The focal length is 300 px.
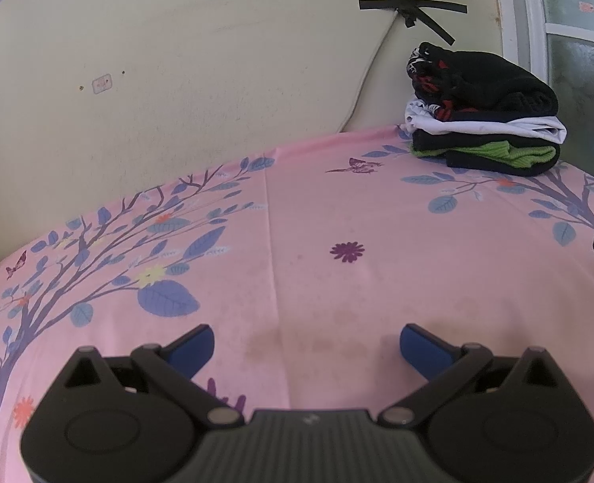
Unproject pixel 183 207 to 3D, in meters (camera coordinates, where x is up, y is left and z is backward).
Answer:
(0.047, 0.155, -0.382)

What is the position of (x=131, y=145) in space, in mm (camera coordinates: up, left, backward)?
(158, 268, -409)

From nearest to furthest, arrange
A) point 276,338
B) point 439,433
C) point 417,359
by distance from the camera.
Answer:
1. point 439,433
2. point 417,359
3. point 276,338

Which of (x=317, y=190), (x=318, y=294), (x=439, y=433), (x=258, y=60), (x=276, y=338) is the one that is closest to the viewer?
(x=439, y=433)

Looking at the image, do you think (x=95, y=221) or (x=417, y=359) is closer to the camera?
(x=417, y=359)

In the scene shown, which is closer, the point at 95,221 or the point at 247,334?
the point at 247,334

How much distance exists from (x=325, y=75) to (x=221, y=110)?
0.565 feet

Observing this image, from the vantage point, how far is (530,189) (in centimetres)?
26.2

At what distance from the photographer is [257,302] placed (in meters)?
0.197

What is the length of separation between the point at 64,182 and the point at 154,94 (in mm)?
226

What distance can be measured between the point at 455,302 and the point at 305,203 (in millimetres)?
191

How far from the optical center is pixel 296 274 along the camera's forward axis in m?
0.215

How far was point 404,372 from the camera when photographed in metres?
0.134

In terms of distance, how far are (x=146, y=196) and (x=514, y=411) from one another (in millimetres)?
510

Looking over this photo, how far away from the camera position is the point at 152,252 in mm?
288

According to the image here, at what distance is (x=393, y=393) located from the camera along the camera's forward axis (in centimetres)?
12.6

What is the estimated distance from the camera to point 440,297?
0.559 feet

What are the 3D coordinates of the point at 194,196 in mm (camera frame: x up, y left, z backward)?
(66, 149, -410)

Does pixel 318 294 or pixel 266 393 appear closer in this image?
pixel 266 393

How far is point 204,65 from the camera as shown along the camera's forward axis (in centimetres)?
37.5

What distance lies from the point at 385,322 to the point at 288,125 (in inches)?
14.98

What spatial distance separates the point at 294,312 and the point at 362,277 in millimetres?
54

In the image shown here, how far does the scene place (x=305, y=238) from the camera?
25.4cm
